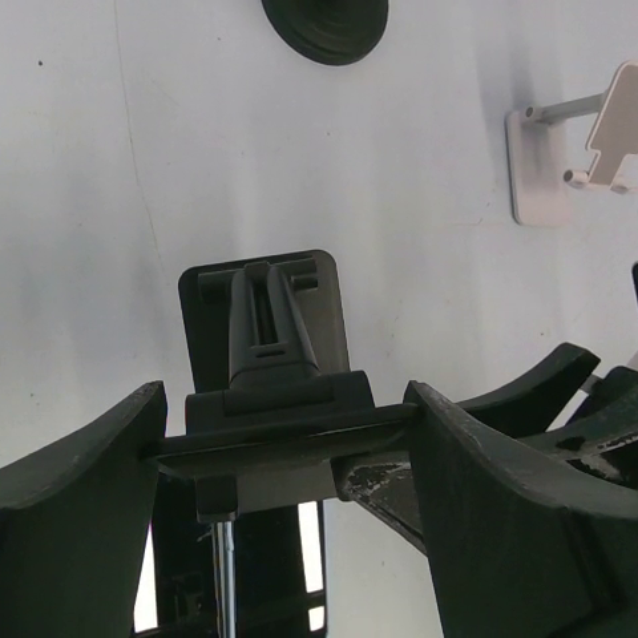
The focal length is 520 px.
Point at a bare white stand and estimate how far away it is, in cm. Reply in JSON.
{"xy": [629, 105], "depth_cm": 40.8}
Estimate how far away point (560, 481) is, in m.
0.077
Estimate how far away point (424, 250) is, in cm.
44.7
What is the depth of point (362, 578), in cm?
40.3
